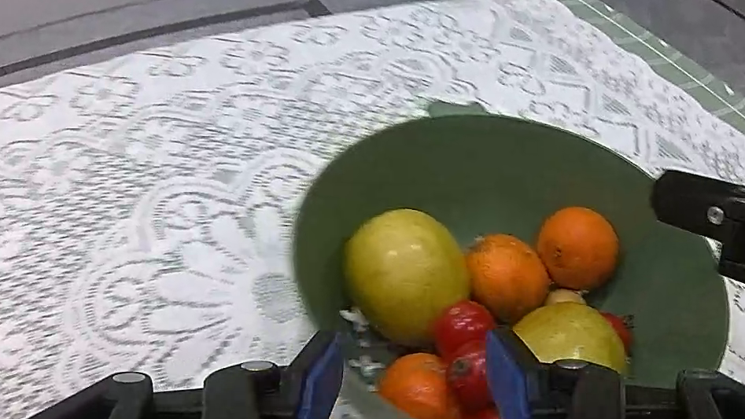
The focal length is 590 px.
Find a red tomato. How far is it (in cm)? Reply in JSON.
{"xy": [464, 323], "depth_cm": 24.5}
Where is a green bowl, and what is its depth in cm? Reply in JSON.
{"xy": [486, 174], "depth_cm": 32.5}
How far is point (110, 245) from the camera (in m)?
0.322
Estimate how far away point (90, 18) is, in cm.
140.5
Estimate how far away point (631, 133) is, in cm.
46.8
